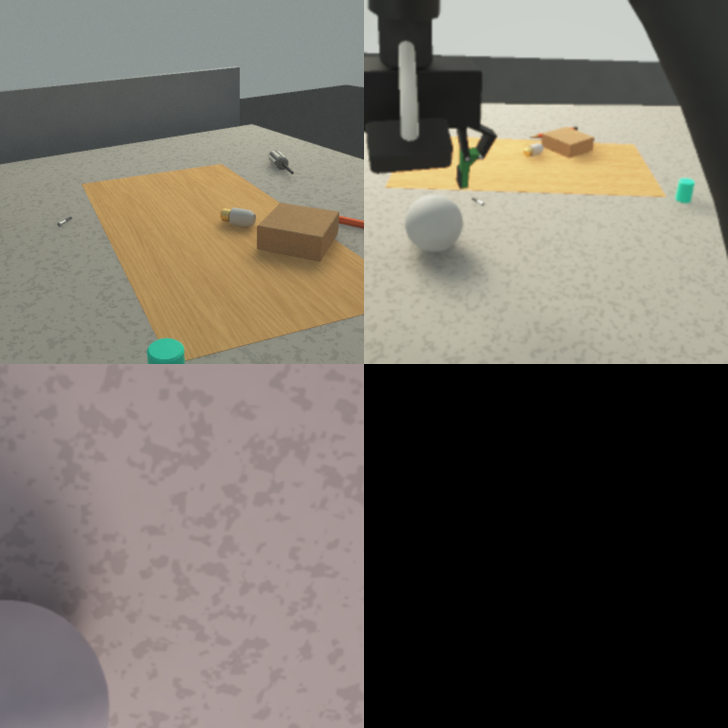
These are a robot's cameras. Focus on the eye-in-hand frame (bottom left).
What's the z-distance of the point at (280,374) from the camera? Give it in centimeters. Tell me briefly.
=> 18.6cm or so.
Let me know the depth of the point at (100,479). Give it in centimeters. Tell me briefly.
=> Approximately 19.7cm.
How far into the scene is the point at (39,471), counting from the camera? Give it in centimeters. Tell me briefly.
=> 19.4cm.
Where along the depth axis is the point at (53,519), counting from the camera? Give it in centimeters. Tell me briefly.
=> About 20.3cm from the camera.
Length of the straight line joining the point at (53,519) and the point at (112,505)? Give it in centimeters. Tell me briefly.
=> Around 2.1cm.
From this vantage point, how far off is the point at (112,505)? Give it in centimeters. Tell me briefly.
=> Roughly 20.2cm.
